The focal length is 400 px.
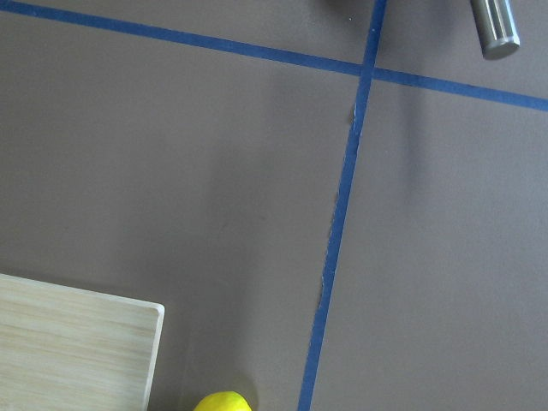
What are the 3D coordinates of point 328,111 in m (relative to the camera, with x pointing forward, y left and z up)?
(0.341, -0.046, 0.080)

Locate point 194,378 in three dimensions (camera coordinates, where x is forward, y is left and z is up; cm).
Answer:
(33.3, 6.7, -14.6)

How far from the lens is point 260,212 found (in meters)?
0.339

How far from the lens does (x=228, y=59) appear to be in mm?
343

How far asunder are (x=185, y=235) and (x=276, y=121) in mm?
125

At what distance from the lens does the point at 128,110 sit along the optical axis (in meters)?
0.342

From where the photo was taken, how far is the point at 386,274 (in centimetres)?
33.6

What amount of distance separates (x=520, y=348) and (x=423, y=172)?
0.559 ft

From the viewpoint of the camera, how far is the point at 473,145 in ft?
1.117

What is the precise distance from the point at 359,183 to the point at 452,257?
0.331ft

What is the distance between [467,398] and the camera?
1.091 ft

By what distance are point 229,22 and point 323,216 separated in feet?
0.612

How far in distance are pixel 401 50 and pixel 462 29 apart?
0.057m

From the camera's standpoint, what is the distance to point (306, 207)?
0.338 m

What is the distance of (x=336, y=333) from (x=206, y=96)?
0.758 feet

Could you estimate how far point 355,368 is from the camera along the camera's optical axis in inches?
13.13

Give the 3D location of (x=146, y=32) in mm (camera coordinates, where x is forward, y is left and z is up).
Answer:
(344, 111, 149)

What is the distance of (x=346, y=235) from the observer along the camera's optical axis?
1.108ft
